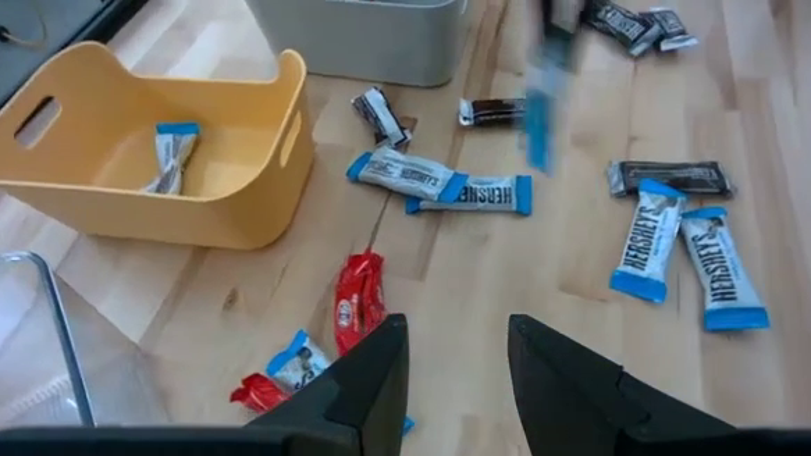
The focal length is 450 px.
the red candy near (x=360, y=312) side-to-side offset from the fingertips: 4.7 cm left
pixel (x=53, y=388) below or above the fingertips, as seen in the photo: below
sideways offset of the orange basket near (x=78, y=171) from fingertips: 28.1 cm left
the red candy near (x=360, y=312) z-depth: 28.3 cm
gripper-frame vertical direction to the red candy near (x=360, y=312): down
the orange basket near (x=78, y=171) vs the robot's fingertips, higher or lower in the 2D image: higher
